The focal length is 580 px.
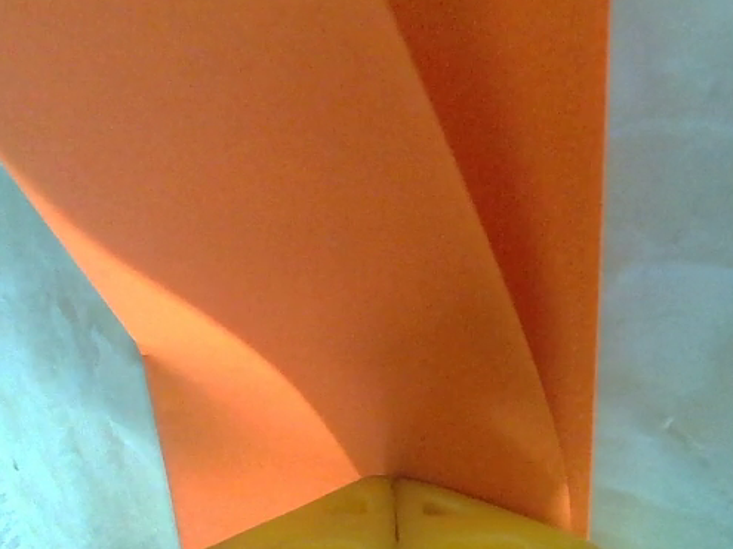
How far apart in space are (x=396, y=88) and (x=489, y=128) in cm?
1.1

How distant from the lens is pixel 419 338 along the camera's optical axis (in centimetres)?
7.1

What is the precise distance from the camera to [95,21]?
8.7cm

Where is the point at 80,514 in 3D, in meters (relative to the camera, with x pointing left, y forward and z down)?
(0.086, 0.176, 0.072)

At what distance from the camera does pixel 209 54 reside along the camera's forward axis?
7.6 centimetres

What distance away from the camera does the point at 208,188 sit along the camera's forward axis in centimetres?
8.7

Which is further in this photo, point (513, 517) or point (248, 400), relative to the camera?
point (248, 400)

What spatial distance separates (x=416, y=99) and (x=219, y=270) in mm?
46

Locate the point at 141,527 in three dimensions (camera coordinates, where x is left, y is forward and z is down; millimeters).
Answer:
(58, 151, 65)

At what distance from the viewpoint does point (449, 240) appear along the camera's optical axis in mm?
64

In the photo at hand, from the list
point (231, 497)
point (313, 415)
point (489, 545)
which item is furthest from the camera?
point (231, 497)

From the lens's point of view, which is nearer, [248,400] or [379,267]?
[379,267]

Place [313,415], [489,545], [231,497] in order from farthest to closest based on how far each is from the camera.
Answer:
1. [231,497]
2. [313,415]
3. [489,545]

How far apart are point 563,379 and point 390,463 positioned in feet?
0.108

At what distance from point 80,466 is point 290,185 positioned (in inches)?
4.87

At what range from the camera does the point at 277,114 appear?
0.240 ft

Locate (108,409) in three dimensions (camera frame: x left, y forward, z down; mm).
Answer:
(62, 143, 33)

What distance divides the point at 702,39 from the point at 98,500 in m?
0.169

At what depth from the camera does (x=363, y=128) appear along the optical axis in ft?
0.217

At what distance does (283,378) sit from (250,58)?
0.153 feet

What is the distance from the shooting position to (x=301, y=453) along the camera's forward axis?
9.6cm

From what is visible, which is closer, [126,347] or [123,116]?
[123,116]

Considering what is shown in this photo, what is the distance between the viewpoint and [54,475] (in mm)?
174
